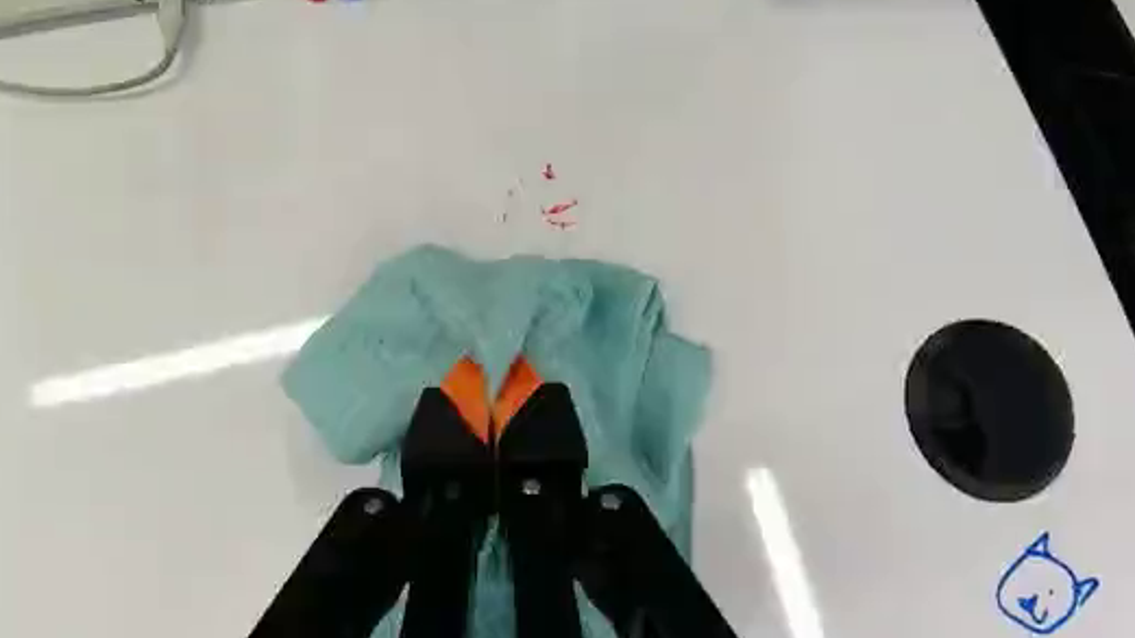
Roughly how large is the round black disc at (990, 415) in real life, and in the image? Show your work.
Real size ≈ 9.0 cm
Edge pixels: (990, 321), (990, 501)
Apparent size = 501 - 321 = 180 px
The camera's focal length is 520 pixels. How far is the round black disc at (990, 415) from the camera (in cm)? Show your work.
Depth = focal length · real size / apparent size = 520 · 9.0 / 180 = 26.0 cm
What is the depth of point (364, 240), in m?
0.28
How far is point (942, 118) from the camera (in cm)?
29.2
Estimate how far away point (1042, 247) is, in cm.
27.7
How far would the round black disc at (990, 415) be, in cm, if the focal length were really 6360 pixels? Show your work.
Depth = focal length · real size / apparent size = 6360 · 9.0 / 180 = 318.0 cm
